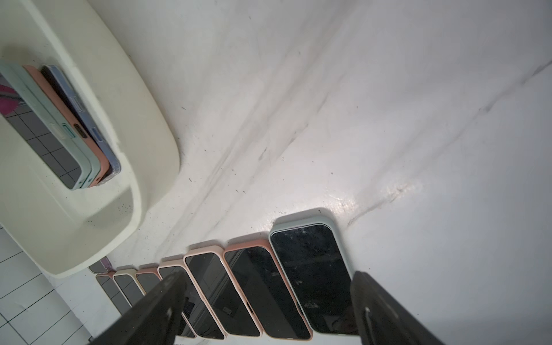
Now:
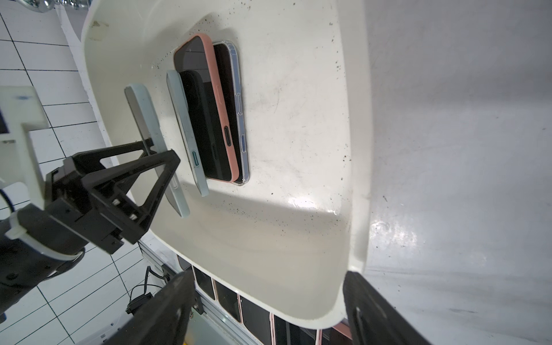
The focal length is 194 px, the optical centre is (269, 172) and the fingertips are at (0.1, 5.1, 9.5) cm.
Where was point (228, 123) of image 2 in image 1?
[77, 121]
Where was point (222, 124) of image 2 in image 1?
[71, 122]
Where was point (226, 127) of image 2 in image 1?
[76, 124]
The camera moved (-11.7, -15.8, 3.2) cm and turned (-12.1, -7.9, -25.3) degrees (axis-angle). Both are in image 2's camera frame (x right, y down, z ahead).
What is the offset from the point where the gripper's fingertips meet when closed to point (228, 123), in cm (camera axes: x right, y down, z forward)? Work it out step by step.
Same point in image 1: (77, 121)
Lens distortion: small
With the camera's turn undone = (77, 121) rotated by (12.1, 7.9, 25.3) degrees = (152, 9)
Parallax in y = 9 - 123 = -114 px
Pixels from centre = 9 - 172 = -163 px
Depth = (focal length × move down - pixels from centre × move ahead) / parallax = (194 × (-15.8) - (-163) × 3.2) / (-114) = (-3065.2 - (-521.6)) / (-114) = -2543.6 / (-114) = 22.3 cm
Right of the camera ≈ -4.7 cm
Down from the camera ≈ -5.3 cm
Offset = (right, down, depth) - fingertips = (-4.7, -5.3, 22.3) - (0.1, 5.1, 9.5) = (-4.8, -10.4, 12.8) cm
Would closing now pinch that exact spot? no
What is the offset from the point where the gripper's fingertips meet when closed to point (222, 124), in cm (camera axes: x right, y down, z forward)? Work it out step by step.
Same point in image 1: (71, 122)
Lens distortion: small
With the camera's turn undone = (71, 122) rotated by (12.1, 7.9, 25.3) degrees = (146, 7)
Parallax in y = 7 - 124 = -117 px
Pixels from centre = 7 - 172 = -165 px
Depth = (focal length × move down - pixels from centre × move ahead) / parallax = (194 × (-15.8) - (-165) × 3.2) / (-117) = (-3065.2 - (-528)) / (-117) = -2537.2 / (-117) = 21.7 cm
Right of the camera ≈ -5.2 cm
Down from the camera ≈ -5.0 cm
Offset = (right, down, depth) - fingertips = (-5.2, -5.0, 21.7) - (0.1, 5.1, 9.5) = (-5.3, -10.1, 12.2) cm
Would closing now pinch that exact spot? no
